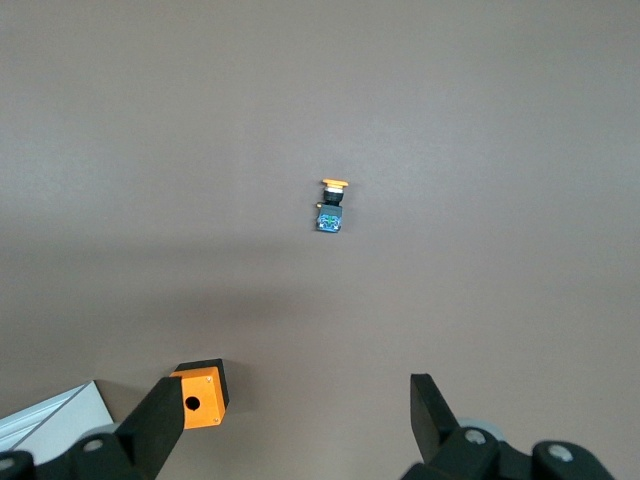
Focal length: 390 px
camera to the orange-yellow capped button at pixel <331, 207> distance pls approx. 57.4cm
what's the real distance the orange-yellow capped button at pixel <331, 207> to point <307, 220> approx. 5.0cm
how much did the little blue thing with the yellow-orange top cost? i can't tell its price from a photo.
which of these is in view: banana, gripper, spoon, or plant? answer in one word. gripper
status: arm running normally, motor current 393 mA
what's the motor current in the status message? 393 mA
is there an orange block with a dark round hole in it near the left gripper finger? yes, there is
